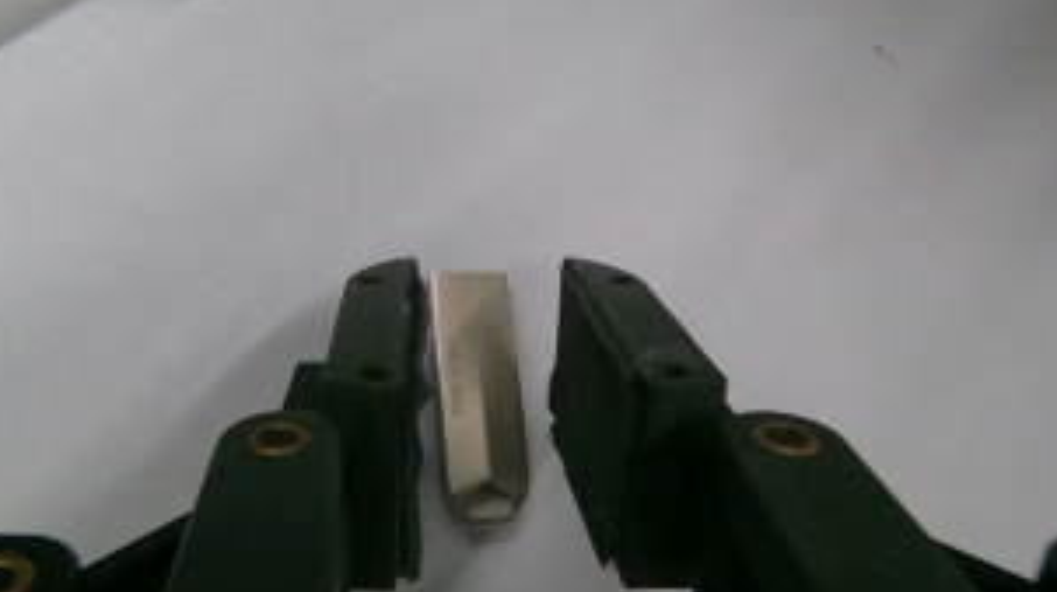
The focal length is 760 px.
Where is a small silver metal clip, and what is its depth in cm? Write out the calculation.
Pixel: (481, 415)
Endpoints: (472, 276), (487, 527)
Apparent span = √((487 − 472)² + (527 − 276)²) = 251 px
Real span ≈ 3.7 cm
Distance from the camera = focal length × real span / apparent span = 760 × 3.7 / 251 = 11.2 cm
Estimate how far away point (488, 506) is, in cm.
10.8
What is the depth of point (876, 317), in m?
0.134
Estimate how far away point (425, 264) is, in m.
0.123
